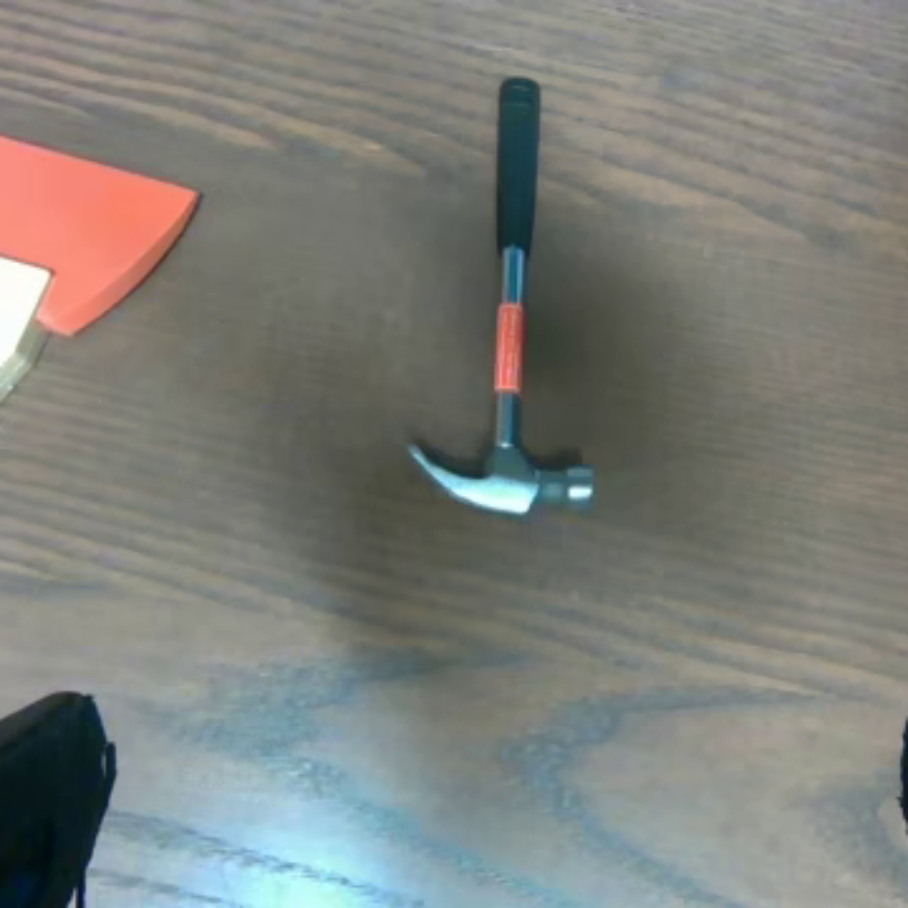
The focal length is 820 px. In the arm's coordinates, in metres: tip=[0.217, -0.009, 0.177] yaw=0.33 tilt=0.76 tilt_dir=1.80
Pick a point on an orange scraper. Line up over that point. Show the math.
Orange scraper: pixel (51, 228)
Spot straight below the gripper: (447, 720)
Gap right in the picture ≈ -0.153 m
Gap up in the picture ≈ 0.171 m
Picture right, in the arm's axes = (cos(yaw), sin(yaw)) = (cos(0.33), sin(0.33)) = (0.946, 0.324)
Picture up, in the arm's axes = (-sin(yaw), cos(yaw)) = (-0.324, 0.946)
Move = gap right × picture right + gap up × picture up = -0.153 × (0.946, 0.324) + 0.171 × (-0.324, 0.946) = (-0.200, 0.112) m
Target = tip + move = (0.217, -0.009) + (-0.200, 0.112) = (0.017, 0.103) m
Length of the move = √((-0.200)² + 0.112²) = 0.229 m
Lined up to begin with (within 0.02 m)? 0.229 ≥ 0.02, so no
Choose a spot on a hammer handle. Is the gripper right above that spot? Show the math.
Hammer handle: pixel (520, 92)
Spot straight below the gripper: (447, 720)
Gap right in the picture ≈ 0.021 m
Gap up in the picture ≈ 0.249 m
Picture right, in the arm's axes = (cos(yaw), sin(yaw)) = (cos(0.33), sin(0.33)) = (0.946, 0.324)
Picture up, in the arm's axes = (-sin(yaw), cos(yaw)) = (-0.324, 0.946)
Move = gap right × picture right + gap up × picture up = 0.021 × (0.946, 0.324) + 0.249 × (-0.324, 0.946) = (-0.061, 0.242) m
Target = tip + move = (0.217, -0.009) + (-0.061, 0.242) = (0.156, 0.233) m
Length of the move = √((-0.061)² + 0.242²) = 0.250 m
Lined up (within 0.02 m)? 0.250 ≥ 0.02, so no
